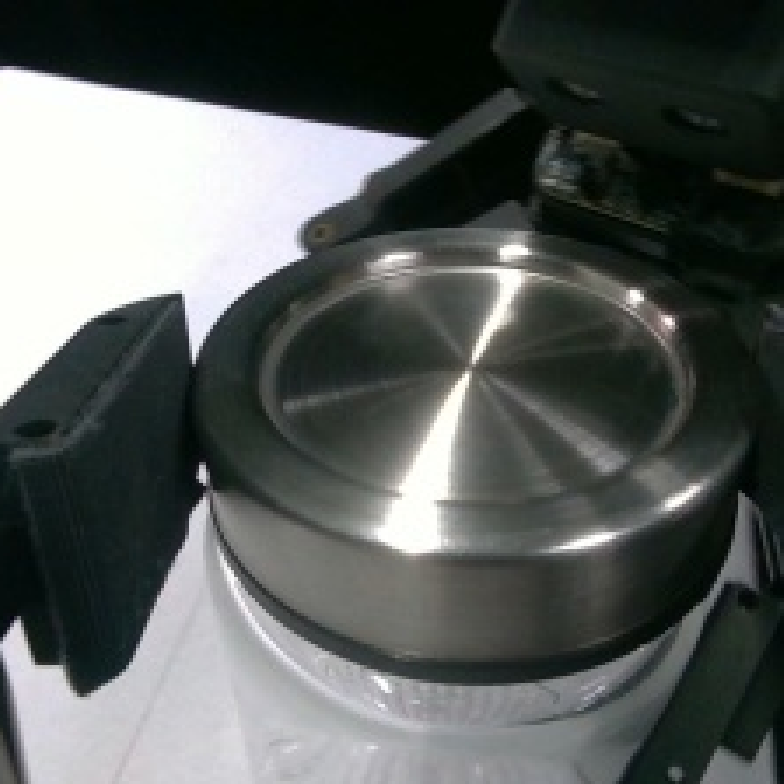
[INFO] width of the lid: 6.2 cm
